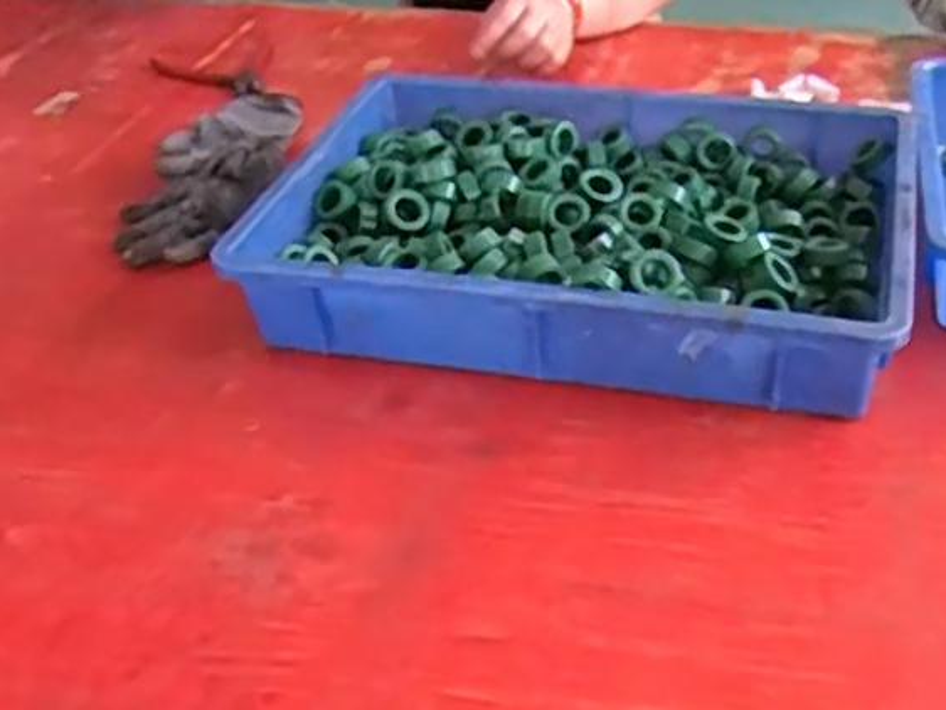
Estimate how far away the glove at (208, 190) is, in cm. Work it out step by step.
Endpoints: (287, 96), (131, 266)
Physical size ≈ 19.5 cm
Size in the image = sqrt((287 - 131)^2 + (266 - 96)^2) = 231 px
Focal length ≈ 1070 px
Depth = focal length * physical size / size in the image = 1070 * 19.5 / 231 = 90.3 cm
